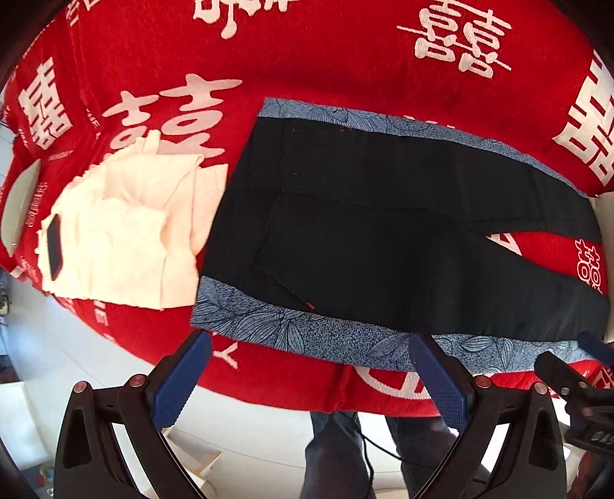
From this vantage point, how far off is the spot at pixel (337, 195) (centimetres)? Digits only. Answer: 28.0
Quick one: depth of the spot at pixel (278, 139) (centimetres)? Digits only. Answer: 30.4
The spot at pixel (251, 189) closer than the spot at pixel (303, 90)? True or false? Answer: True
